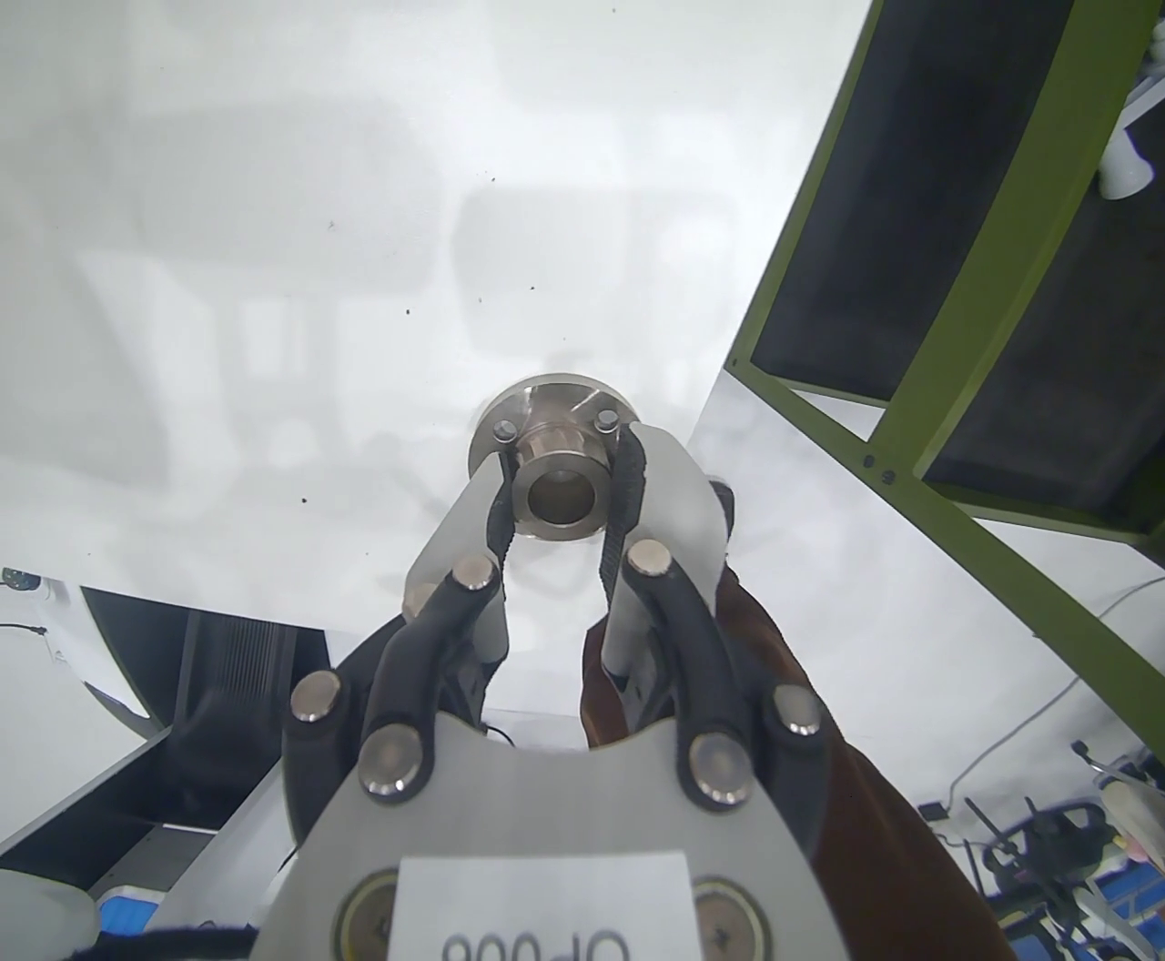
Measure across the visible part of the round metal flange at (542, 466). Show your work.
Actual span ≈ 4.8 cm
Opposite edges: (522, 532), (571, 374)
Span in the image = √((571 - 522)² + (532 - 374)²) = 165 px
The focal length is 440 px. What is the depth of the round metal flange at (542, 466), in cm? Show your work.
Distance from the camera = focal length · actual span / span in the image = 440 · 4.8 / 165 = 12.8 cm
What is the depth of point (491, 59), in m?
0.090
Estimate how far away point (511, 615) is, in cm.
17.9
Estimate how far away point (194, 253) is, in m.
0.108
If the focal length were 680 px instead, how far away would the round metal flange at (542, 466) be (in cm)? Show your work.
Distance from the camera = focal length · actual span / span in the image = 680 · 4.8 / 165 = 19.8 cm
